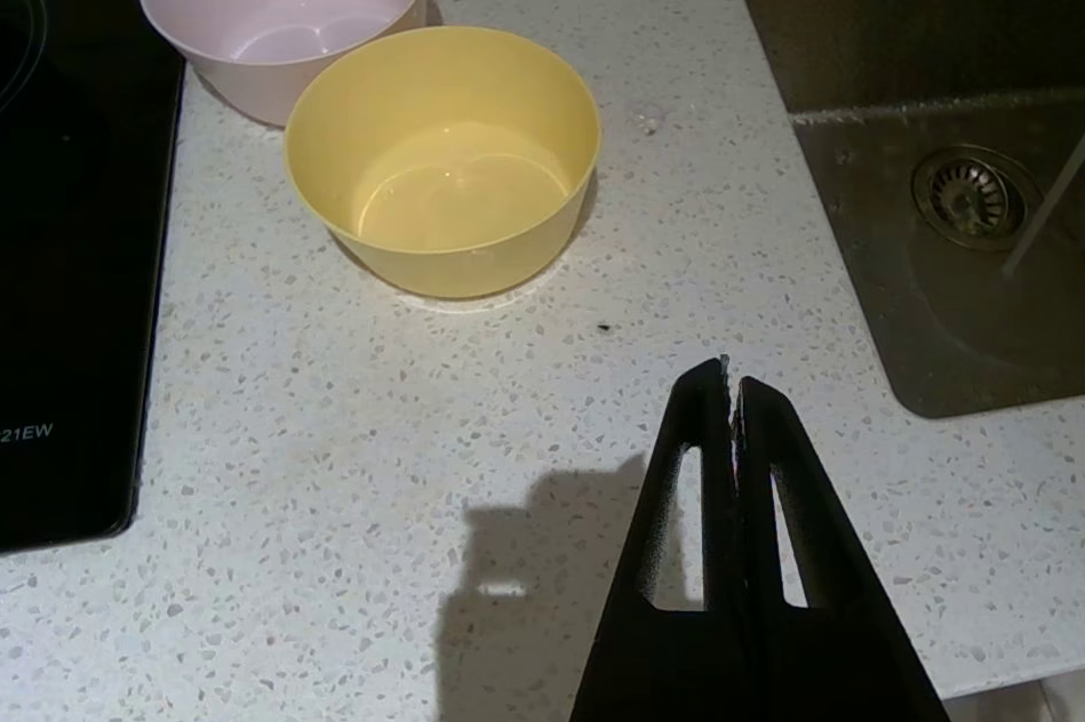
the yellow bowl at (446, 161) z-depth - 13.3 inches
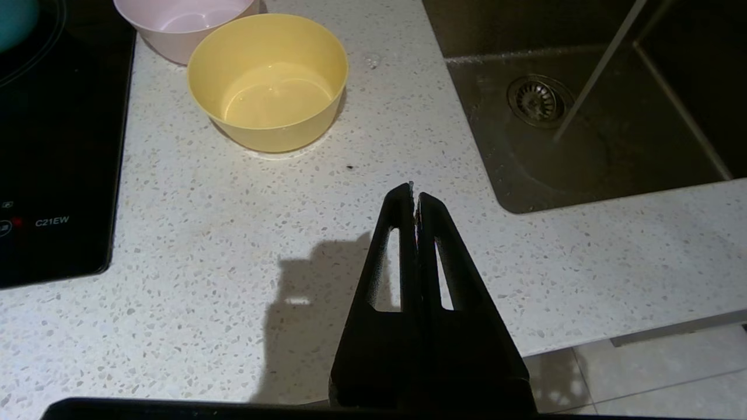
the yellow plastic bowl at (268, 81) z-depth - 13.3 inches
